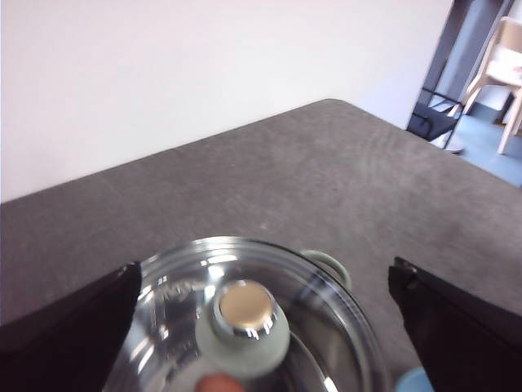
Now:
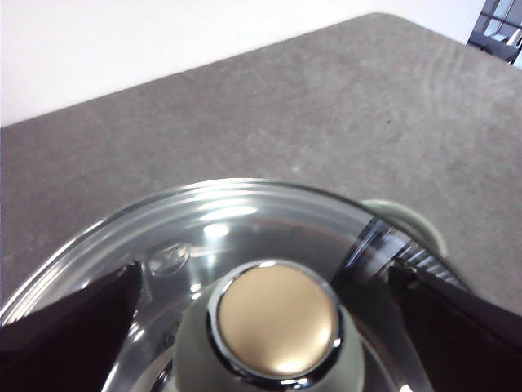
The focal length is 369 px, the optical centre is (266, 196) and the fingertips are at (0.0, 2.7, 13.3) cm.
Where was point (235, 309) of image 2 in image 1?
[227, 301]
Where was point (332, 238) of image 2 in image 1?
[284, 276]
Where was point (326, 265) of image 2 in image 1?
[283, 295]
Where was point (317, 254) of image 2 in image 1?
[274, 285]
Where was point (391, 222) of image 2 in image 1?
[317, 265]
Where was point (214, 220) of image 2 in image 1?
[210, 264]
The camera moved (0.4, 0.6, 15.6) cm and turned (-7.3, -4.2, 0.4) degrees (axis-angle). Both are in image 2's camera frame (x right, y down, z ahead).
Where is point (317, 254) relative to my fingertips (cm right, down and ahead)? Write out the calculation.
In image 1: (274, 285)
Lens distortion: small
Corrected for the turn = (274, 285) rotated by (7.3, 4.2, -0.4) degrees = (301, 237)
Disparity in y = 237 − 254 = -17 px
Pixels from centre = 237 − 196 = 41 px
Depth = (focal length × move down − pixels from centre × move ahead) ÷ disparity = (369 × 0.6 − 41 × 15.6) ÷ (-17) = (221.4 − 639.6) ÷ (-17) = -418.2 ÷ (-17) = 24.6 cm
Right of the camera = (x − centre x) × depth ÷ focal length = (317 − 266) × 24.6 ÷ 369 = 3.4 cm
Down from the camera = (y − centre y) × depth ÷ focal length = (254 − 196) × 24.6 ÷ 369 = 3.9 cm
Offset = (right, down, depth) − fingertips = (3.4, 3.9, 24.6) − (0.0, 2.7, 13.3) = (3.4, 1.2, 11.3) cm
Between the fingers? no
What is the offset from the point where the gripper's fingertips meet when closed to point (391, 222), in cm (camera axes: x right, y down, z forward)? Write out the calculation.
In image 1: (317, 265)
Lens distortion: small
Corrected for the turn = (317, 265) rotated by (7.3, 4.2, -0.4) degrees = (344, 217)
Disparity in x = 344 − 391 = -47 px
Pixels from centre = 344 − 266 = 78 px
Depth = (focal length × move right − pixels from centre × move ahead) ÷ disparity = (369 × 0.4 − 78 × 15.6) ÷ (-47) = (147.6 − 1216.8) ÷ (-47) = -1069.2 ÷ (-47) = 22.7 cm
Right of the camera = (x − centre x) × depth ÷ focal length = (391 − 266) × 22.7 ÷ 369 = 7.7 cm
Down from the camera = (y − centre y) × depth ÷ focal length = (222 − 196) × 22.7 ÷ 369 = 1.6 cm
Offset = (right, down, depth) − fingertips = (7.7, 1.6, 22.7) − (0.0, 2.7, 13.3) = (7.7, -1.1, 9.4) cm
Between the fingers? no
